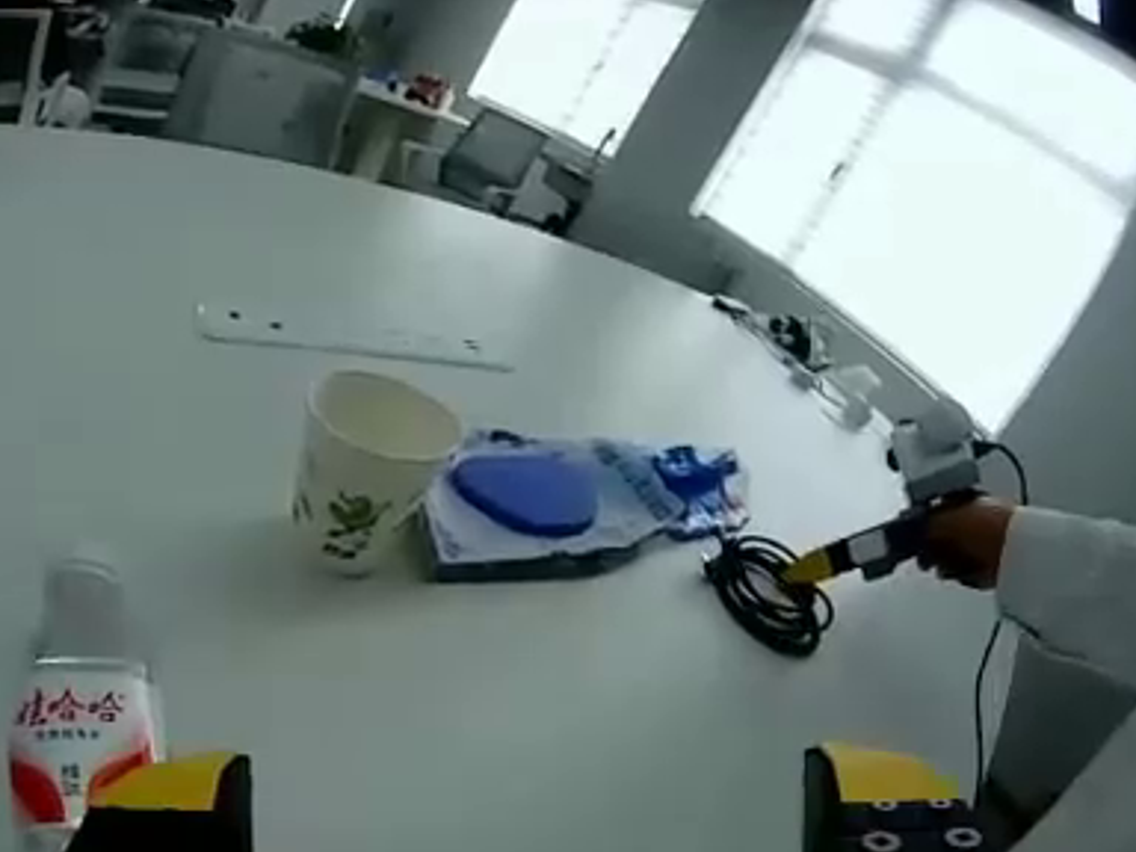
To blur out the paper cup for privacy, which half of the image should I blur, right or left?
Answer: left
Seen from the camera, does reaching the paper cup from its right put the hand between the bottle @ [84, 729] and the paper cup?
Answer: no
If the paper cup were perfectly sharp in this shot, would any blur on the bottle @ [84, 729] come from it being behind the focus or in front of the focus?
Answer: in front of the focus
In a re-render with exponential distance fog, which would show weaker contrast, the paper cup or the bottle @ [84, 729]?
Answer: the paper cup
